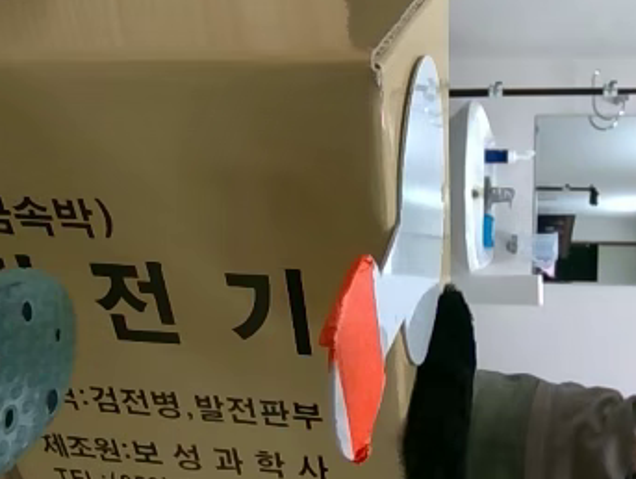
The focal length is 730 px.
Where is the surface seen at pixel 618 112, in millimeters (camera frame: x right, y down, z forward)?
(946, -406, 2200)

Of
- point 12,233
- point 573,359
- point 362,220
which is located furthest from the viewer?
point 573,359

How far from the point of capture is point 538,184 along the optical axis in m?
2.721

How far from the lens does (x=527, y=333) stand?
7.630 ft

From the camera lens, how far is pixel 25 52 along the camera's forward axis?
0.440 feet

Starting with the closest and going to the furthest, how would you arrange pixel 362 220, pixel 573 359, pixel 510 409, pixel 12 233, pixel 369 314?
pixel 369 314
pixel 362 220
pixel 12 233
pixel 510 409
pixel 573 359

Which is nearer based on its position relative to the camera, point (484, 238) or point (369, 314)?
point (369, 314)

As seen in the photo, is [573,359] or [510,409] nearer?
[510,409]

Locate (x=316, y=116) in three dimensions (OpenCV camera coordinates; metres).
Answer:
(0.000, -0.020, 0.124)

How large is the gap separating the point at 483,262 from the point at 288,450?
2.244 m

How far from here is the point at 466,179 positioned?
7.115ft

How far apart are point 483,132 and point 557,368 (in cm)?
80.6

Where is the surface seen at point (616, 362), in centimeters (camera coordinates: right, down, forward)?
(97.0, 40.2, 223.7)

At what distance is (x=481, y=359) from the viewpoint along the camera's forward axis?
235.5 cm

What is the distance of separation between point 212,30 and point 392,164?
0.140ft

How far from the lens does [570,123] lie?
2.399 metres

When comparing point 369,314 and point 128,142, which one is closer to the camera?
point 369,314

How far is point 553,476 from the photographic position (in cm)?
97.4

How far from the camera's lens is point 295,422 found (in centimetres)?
15.6

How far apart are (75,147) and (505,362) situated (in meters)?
2.330

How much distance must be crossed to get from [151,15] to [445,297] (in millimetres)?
101

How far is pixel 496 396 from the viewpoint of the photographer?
1.074 metres
